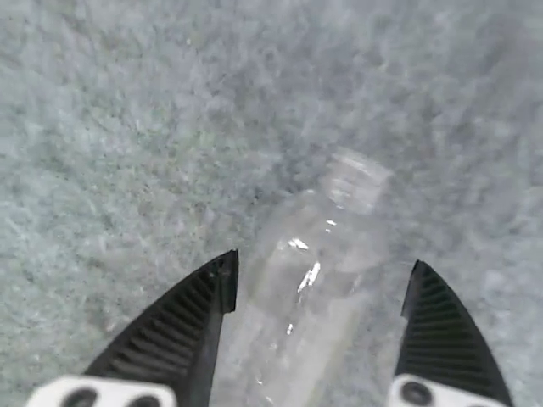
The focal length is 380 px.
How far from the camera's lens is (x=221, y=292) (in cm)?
11.3

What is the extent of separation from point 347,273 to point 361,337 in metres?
0.032

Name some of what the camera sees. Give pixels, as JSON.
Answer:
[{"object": "clear bottle", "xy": [339, 213]}]

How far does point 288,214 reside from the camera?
0.472 ft

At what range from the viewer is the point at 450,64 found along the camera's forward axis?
131mm

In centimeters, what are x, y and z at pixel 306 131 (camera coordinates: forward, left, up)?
(13.5, -1.0, 2.6)

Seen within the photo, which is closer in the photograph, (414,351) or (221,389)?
(414,351)

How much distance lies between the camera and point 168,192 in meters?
0.138

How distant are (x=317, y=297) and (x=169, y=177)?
0.247 ft

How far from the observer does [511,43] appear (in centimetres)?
13.1

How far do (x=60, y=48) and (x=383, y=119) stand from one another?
0.358 ft

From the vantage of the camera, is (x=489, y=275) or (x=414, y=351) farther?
(x=489, y=275)

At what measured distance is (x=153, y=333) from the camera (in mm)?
91

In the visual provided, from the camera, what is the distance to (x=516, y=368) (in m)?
0.176

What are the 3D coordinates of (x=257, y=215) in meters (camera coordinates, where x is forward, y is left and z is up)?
(0.143, 0.008, -0.004)

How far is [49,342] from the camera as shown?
0.506 ft

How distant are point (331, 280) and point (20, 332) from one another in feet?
0.413
